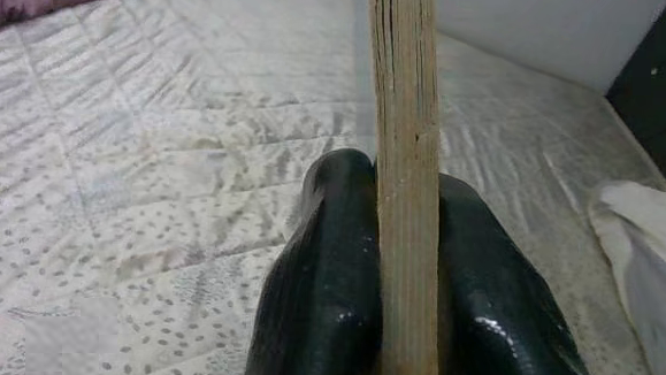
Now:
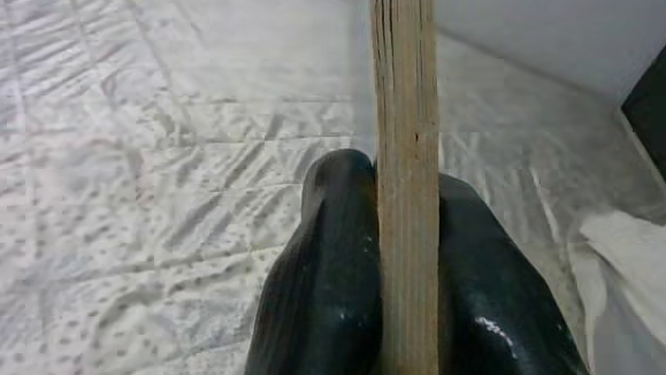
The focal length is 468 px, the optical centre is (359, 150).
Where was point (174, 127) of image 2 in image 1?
[257, 126]
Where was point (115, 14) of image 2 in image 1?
[171, 27]
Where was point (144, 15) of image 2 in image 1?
[196, 27]
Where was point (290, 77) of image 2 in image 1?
[334, 79]
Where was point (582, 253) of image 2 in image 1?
[604, 217]
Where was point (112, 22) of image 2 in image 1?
[173, 34]
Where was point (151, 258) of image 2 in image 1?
[279, 234]
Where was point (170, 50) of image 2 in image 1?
[230, 58]
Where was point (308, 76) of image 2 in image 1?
[348, 78]
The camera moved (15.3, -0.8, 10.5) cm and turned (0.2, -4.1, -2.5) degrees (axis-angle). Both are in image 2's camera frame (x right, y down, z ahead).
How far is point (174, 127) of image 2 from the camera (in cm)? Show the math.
In image 1: (257, 126)
Lens distortion: small
Corrected for the turn = (257, 126) rotated by (-0.2, 4.1, 2.5) degrees = (293, 124)
Shift in x = 293 - 174 = 119 px
Pixels from centre = 293 - 359 = -66 px
Depth = (focal length · move right - pixels from centre · move ahead) / shift = (468 · 15.3 - (-66) · 10.5) / 119 = (7160.4 - (-693)) / 119 = 7853.4 / 119 = 66.0 cm
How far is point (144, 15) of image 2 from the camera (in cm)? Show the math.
In image 1: (196, 27)
Lens distortion: small
Corrected for the turn = (196, 27) rotated by (-0.2, 4.1, 2.5) degrees = (238, 25)
Shift in x = 238 - 144 = 94 px
Pixels from centre = 238 - 359 = -121 px
Depth = (focal length · move right - pixels from centre · move ahead) / shift = (468 · 15.3 - (-121) · 10.5) / 94 = (7160.4 - (-1270.5)) / 94 = 8430.9 / 94 = 89.7 cm
